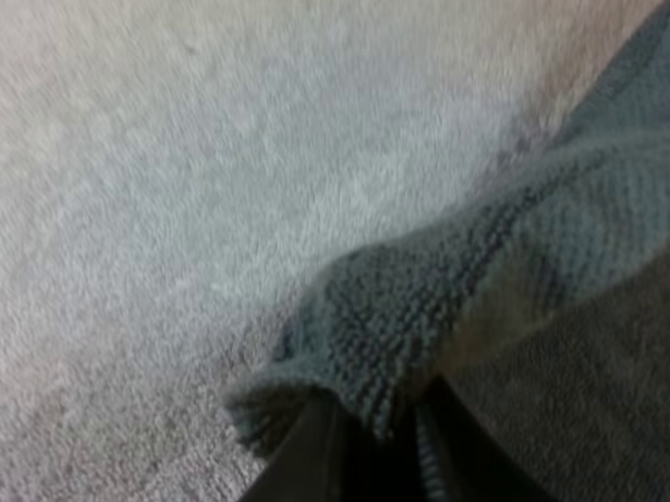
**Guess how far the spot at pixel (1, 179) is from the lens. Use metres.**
approximately 0.237m

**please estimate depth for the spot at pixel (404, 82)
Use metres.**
approximately 0.244m

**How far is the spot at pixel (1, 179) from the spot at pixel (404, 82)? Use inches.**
approximately 5.8in

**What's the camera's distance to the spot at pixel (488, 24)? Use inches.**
approximately 10.0in

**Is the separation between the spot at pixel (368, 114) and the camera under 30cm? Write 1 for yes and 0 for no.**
1

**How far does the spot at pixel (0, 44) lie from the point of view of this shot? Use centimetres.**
approximately 25.9cm

